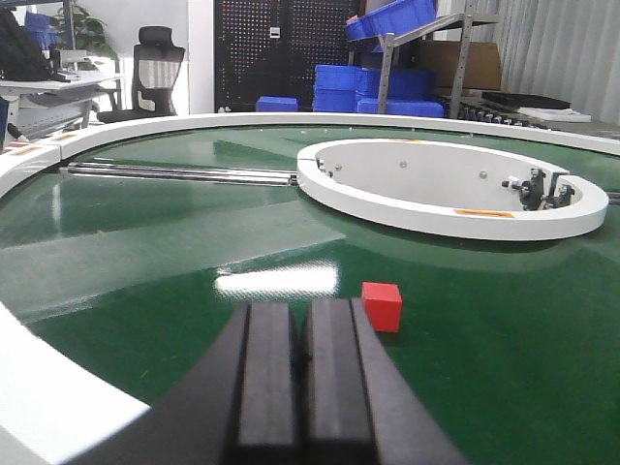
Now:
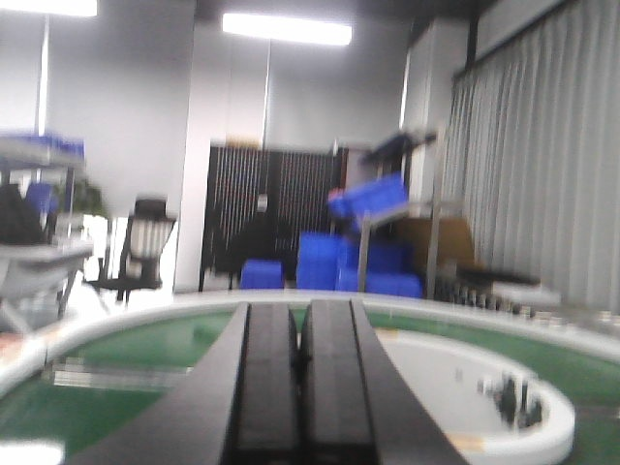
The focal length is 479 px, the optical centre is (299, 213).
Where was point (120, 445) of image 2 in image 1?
on the gripper
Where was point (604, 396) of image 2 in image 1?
out of view
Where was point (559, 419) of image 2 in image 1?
[593, 199]
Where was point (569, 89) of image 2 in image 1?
out of view
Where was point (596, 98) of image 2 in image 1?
out of view
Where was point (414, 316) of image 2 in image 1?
[437, 130]
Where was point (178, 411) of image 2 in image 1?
on the gripper
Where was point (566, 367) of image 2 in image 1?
[596, 167]
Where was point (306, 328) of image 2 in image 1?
on the gripper
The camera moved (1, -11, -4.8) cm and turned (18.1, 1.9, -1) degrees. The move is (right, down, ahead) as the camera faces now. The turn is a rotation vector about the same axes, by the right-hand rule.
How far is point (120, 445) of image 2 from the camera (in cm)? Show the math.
Match in image 1: it moves with the camera, so can't triangulate
Depth by eye ≈ 7.0 cm
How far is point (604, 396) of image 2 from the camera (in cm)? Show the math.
Match in image 1: out of view, so can't triangulate
Depth by eye ≈ 101.7 cm
